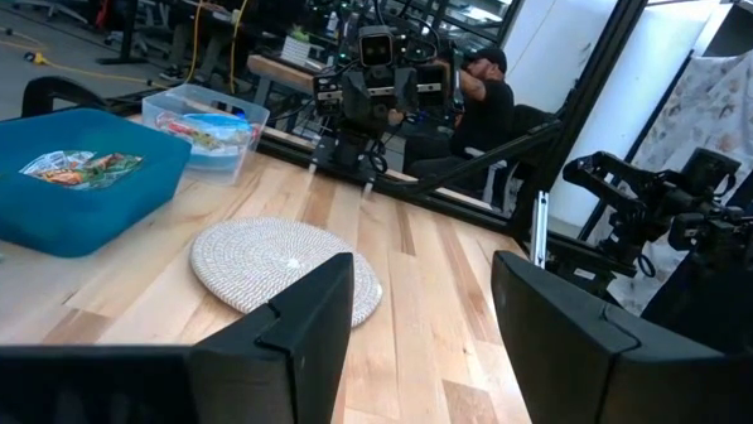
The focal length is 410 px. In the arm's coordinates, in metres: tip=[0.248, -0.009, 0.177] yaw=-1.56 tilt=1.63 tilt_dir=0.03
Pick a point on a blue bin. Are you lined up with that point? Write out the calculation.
Blue bin: pixel (51, 217)
Where the gripper would land, going straight down: below the image
Gap right in the image ≈ -0.235 m
Gap up in the image ≈ 0.191 m
Image right, in the arm's axes = (cos(yaw), sin(yaw)) = (cos(-1.56), sin(-1.56)) = (0.011, -1.000)
Image up, in the arm's axes = (-sin(yaw), cos(yaw)) = (1.000, 0.011)
Move = gap right * image right + gap up * image up = -0.235 * (0.011, -1.000) + 0.191 * (1.000, 0.011) = (0.188, 0.237) m
New position = tip + move = (0.248, -0.009) + (0.188, 0.237) = (0.436, 0.228) m
Distance to move = sqrt(0.188^2 + 0.237^2) = 0.303 m
Lined up (within 0.02 m)? 0.303 >= 0.02, so no
